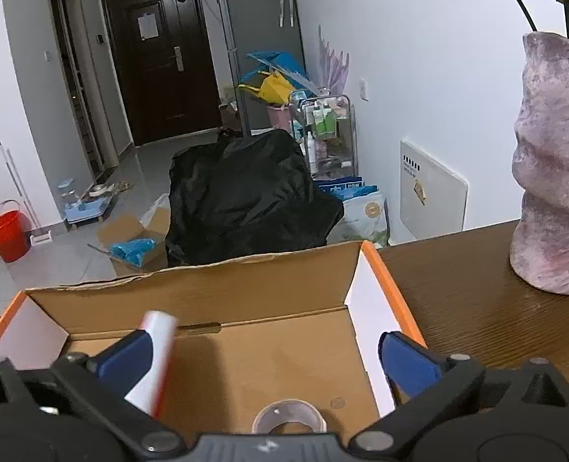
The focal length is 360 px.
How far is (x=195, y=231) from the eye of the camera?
1.207 meters

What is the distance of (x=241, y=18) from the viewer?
2349mm

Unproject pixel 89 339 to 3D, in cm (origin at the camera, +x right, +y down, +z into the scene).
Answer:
(-19.6, 10.9, 32.0)

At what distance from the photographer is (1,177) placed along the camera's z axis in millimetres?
2045

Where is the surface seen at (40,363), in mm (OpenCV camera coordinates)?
(-225, 121, 267)

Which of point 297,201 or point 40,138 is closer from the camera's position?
point 297,201

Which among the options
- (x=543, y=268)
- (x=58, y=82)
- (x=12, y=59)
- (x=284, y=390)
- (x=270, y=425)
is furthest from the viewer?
(x=58, y=82)

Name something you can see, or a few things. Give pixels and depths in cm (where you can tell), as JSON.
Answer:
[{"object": "lint brush", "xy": [153, 360]}, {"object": "counter", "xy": [513, 326], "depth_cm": 27.3}]

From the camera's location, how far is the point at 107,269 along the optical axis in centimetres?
187.6

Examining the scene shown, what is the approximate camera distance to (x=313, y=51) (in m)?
2.246

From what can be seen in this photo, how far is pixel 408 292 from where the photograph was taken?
1.098 ft

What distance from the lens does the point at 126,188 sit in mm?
2965

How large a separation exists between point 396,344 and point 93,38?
4333 millimetres

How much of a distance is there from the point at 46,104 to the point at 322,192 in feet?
7.776

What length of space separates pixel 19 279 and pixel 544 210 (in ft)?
8.442

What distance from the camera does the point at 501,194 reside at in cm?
75.8

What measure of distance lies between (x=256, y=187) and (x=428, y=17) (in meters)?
0.828
